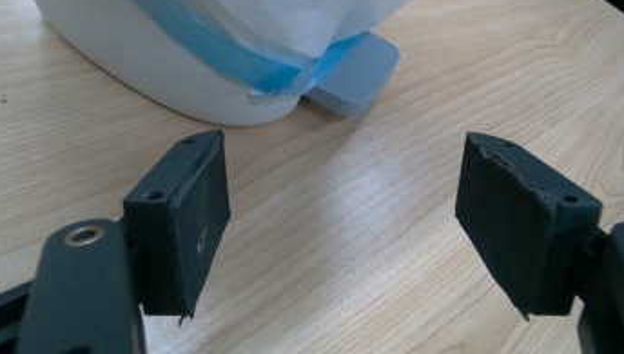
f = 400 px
Tell me the distance between the camera and the point at (565, 209). -> Roughly 7.2 cm.
From where this photo was taken, how far away is the point at (316, 86)? -> Roughly 20.4 cm.
For this image, determine the depth of the point at (115, 218). -> Roughly 16.9 cm.
How far away does the point at (445, 327) sit from the point where this was shot? -> Roughly 17.7 cm.
Work out how far the point at (271, 80) is from the camera's viewpoint. -> Roughly 17.0 cm.
Find the distance between the point at (354, 311) and the camera. -> Roughly 17.2 cm.
